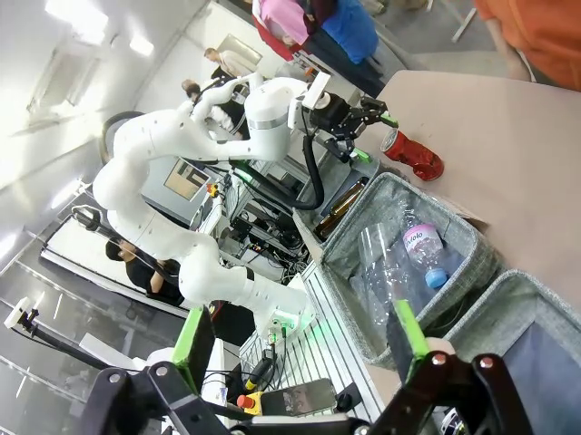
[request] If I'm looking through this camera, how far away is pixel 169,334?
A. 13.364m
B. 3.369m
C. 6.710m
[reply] B
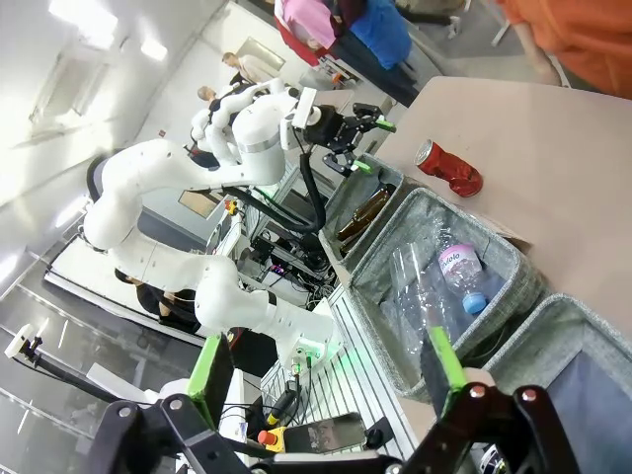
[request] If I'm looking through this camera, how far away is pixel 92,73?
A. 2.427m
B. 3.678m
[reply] A
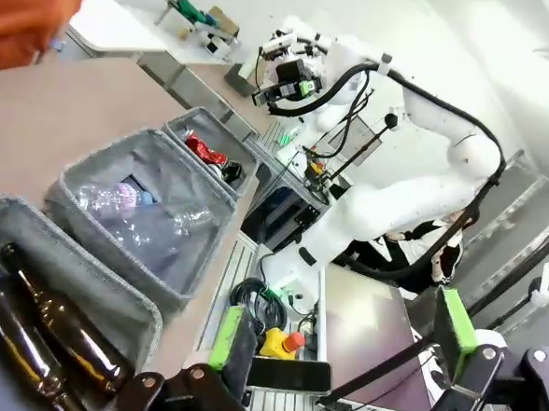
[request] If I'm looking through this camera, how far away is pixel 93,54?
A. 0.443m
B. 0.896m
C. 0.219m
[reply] B
